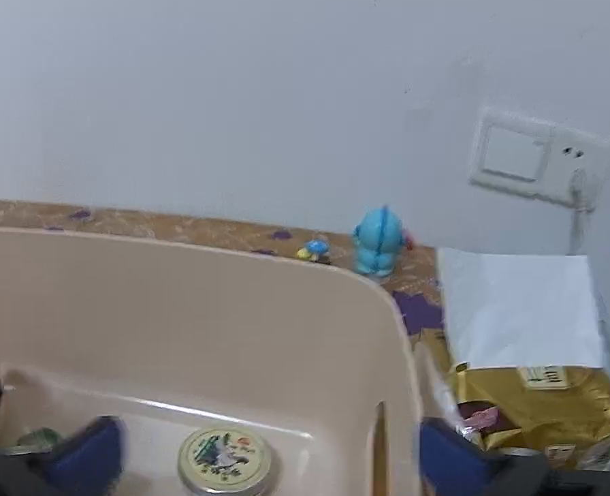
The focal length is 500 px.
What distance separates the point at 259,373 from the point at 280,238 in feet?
0.947

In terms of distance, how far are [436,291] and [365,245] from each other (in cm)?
8.8

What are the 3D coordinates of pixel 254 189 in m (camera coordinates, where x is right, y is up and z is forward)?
(-0.059, 0.070, 0.596)

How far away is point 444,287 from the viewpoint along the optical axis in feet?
1.008

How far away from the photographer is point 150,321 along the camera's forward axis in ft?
0.979

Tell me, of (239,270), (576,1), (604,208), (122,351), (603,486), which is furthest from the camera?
(604,208)

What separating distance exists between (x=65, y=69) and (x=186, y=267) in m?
0.412

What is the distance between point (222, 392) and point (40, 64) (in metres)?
0.480

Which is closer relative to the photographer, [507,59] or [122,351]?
[122,351]

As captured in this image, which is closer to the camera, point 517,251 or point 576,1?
point 576,1

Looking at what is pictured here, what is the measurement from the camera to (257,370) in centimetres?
30.3

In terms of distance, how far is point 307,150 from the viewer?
0.572m

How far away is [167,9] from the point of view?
50.9 centimetres

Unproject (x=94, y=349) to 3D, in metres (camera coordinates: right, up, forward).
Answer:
(-0.138, -0.064, 0.310)

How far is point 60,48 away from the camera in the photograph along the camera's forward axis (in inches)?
20.87

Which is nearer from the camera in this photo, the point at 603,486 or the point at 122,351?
the point at 603,486

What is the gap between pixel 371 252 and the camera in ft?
1.684

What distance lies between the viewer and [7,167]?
0.601 m

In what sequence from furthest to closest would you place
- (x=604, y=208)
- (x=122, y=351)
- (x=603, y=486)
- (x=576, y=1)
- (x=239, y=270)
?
1. (x=604, y=208)
2. (x=576, y=1)
3. (x=122, y=351)
4. (x=239, y=270)
5. (x=603, y=486)

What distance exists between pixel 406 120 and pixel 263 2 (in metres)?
0.202

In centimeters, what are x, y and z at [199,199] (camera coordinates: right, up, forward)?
(-12.6, 6.0, 60.7)

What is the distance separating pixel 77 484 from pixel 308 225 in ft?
1.727

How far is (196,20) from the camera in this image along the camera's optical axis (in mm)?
514
